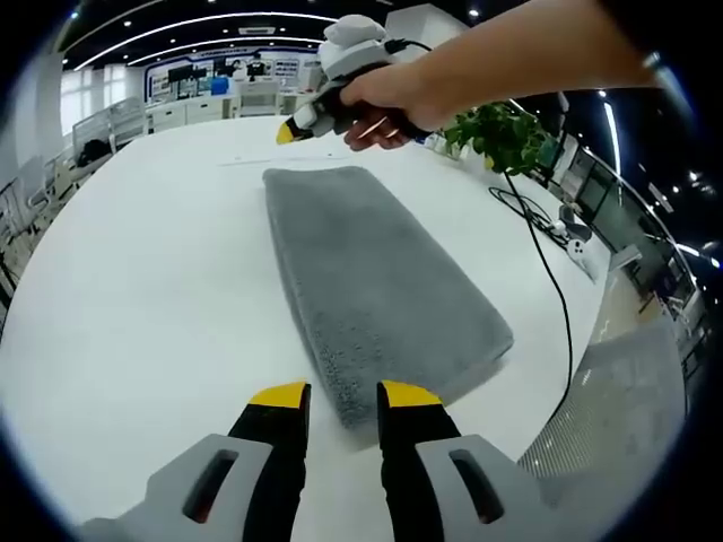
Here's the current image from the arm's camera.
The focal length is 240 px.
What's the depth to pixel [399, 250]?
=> Roughly 25.7cm.
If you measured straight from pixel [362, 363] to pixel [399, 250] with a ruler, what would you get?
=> Roughly 14.0cm.
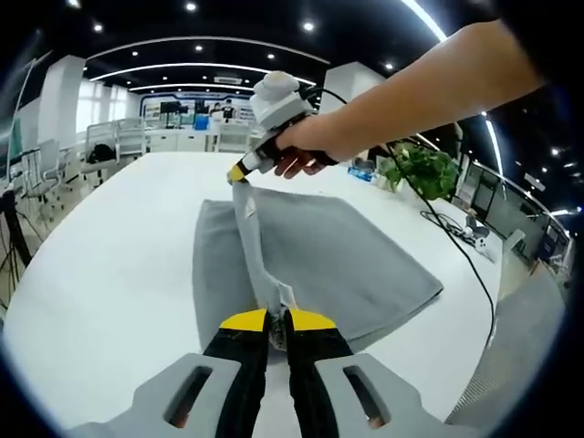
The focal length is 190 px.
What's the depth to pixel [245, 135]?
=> Roughly 249.7cm.
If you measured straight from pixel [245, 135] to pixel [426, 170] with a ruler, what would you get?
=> Roughly 239.9cm.
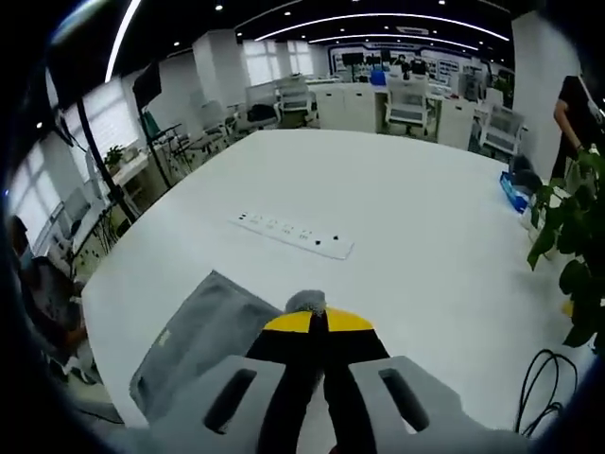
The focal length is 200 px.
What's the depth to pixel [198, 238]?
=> Roughly 42.4cm.
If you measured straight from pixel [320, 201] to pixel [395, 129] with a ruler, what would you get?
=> Roughly 265.7cm.
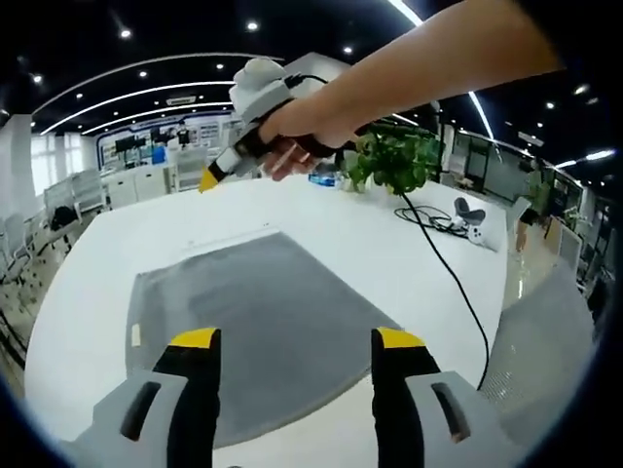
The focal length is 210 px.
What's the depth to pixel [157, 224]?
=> Roughly 54.4cm.
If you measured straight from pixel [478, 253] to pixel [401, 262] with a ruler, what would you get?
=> Roughly 32.7cm.
